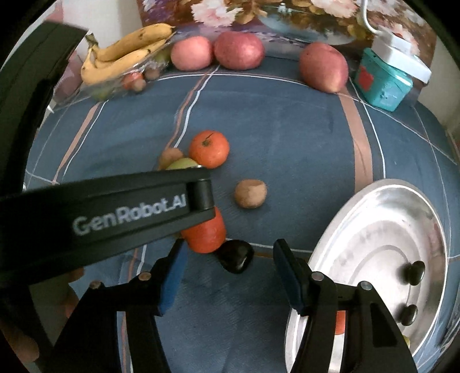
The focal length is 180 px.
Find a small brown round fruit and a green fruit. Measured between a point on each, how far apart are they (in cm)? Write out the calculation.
Small brown round fruit: pixel (249, 192), depth: about 13.4 cm
Green fruit: pixel (184, 162), depth: about 13.6 cm
Gap in the image plane: about 5.7 cm
Depth gap = 13.6 - 13.4 = 0.2 cm
Total distance = sqrt(gap in the image plane^2 + depth gap^2) = sqrt(5.7^2 + 0.2^2) = 5.7 cm
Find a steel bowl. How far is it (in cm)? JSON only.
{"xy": [368, 237], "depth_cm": 12.6}
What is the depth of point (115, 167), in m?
0.18
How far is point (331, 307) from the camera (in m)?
0.05
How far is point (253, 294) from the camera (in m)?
0.12
